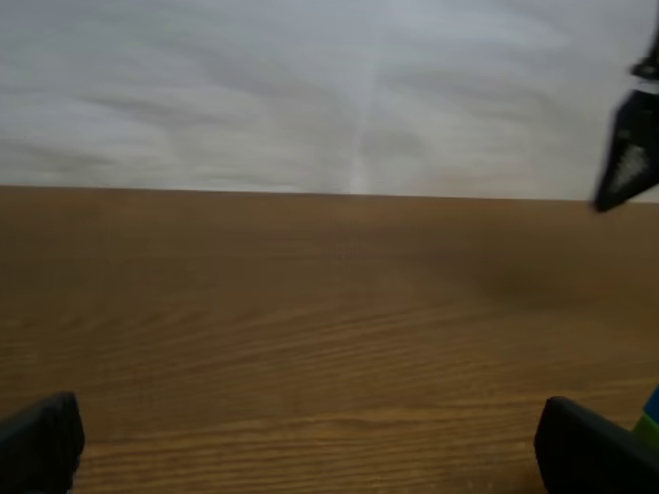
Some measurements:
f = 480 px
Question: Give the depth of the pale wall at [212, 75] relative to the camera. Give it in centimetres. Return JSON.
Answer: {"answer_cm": 55.9}

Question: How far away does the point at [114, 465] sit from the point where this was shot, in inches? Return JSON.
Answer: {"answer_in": 10.6}

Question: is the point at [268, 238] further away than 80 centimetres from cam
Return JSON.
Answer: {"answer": false}

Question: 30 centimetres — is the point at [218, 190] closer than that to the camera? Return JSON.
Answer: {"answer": false}

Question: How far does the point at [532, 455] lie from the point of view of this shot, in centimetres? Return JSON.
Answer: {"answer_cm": 32.9}

